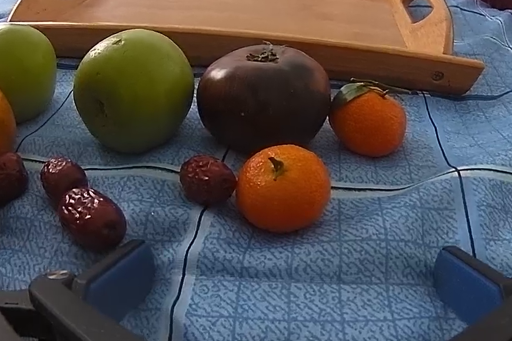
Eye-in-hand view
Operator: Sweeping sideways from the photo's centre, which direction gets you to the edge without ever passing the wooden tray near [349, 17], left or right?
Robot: left
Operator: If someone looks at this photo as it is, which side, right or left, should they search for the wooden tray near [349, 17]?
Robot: right
